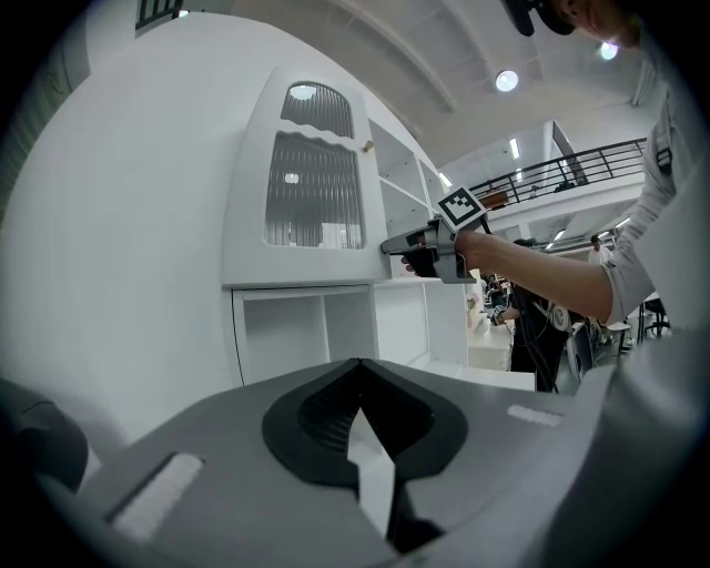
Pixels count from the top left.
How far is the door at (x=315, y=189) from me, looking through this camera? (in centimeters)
30.0 cm
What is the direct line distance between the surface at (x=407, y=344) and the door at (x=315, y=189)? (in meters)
0.806 m
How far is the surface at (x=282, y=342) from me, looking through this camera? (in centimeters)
45.7 cm
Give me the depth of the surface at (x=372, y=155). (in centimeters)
39.1 cm
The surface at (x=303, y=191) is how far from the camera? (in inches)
11.2 in
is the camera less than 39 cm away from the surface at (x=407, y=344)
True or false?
False
